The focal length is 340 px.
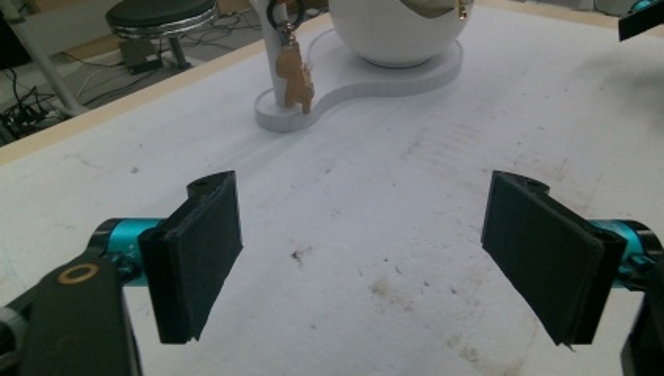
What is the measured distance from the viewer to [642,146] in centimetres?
25.8

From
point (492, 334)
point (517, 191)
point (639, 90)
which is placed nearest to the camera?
point (517, 191)

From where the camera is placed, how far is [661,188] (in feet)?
0.74

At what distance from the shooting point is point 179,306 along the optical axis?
72 mm

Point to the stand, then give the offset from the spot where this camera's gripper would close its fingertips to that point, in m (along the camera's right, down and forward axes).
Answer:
(368, 83), offset (0.024, -0.104, 0.203)

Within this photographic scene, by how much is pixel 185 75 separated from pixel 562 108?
409 millimetres

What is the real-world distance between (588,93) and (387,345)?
0.31 metres

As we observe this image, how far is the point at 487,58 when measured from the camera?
37.6cm

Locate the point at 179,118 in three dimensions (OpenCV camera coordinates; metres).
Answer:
(-0.140, -0.064, 0.310)

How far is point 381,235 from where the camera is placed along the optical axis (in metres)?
0.20

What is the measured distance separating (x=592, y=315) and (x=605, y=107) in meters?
0.31

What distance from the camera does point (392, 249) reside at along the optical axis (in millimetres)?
197

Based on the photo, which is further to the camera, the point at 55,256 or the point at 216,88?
the point at 216,88

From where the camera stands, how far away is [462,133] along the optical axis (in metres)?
0.28

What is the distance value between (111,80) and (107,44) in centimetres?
43.2

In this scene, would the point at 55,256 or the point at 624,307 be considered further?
the point at 55,256

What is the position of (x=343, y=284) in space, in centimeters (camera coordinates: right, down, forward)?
(0.6, 5.2, 18.3)

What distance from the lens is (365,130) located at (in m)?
0.28
